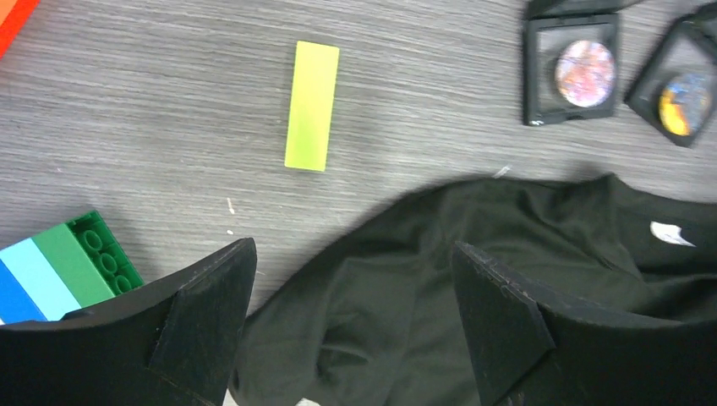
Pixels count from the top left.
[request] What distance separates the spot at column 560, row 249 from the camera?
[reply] roughly 27.8 centimeters
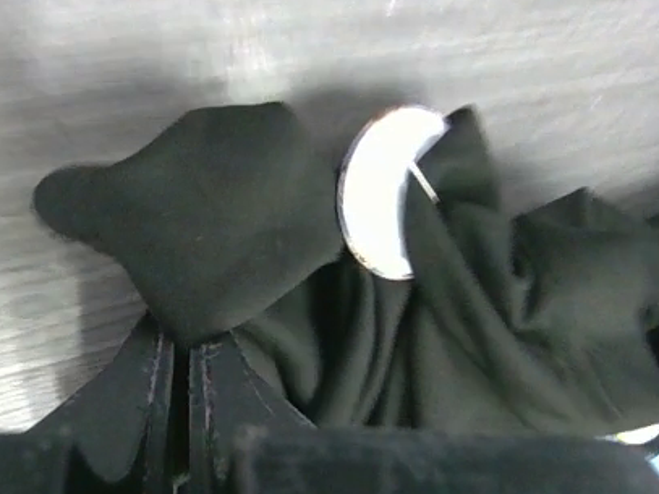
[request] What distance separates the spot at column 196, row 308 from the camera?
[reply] roughly 12.8 centimeters
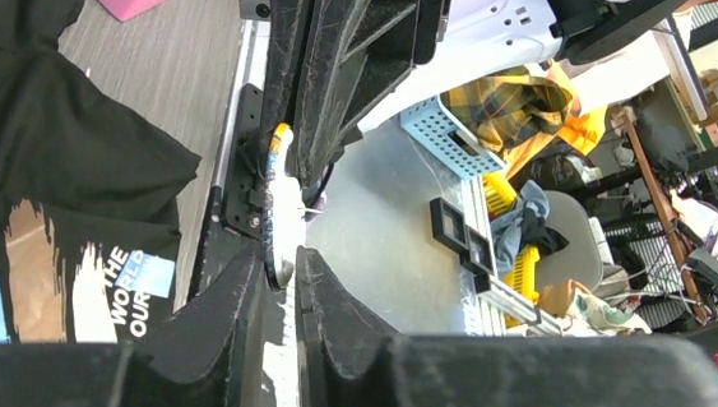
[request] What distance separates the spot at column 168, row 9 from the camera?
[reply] roughly 60.4 centimeters
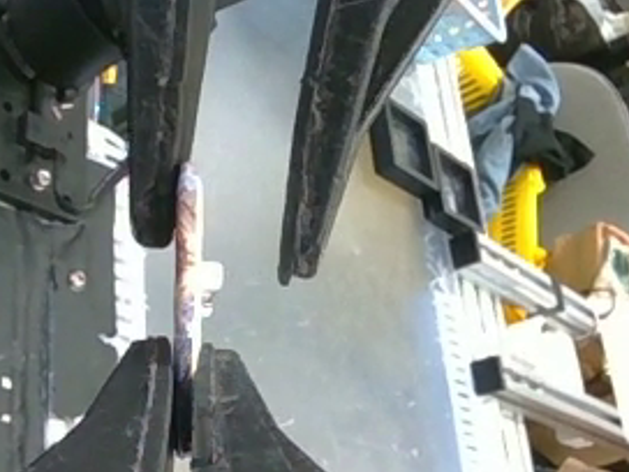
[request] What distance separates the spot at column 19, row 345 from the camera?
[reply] roughly 46.3 centimeters
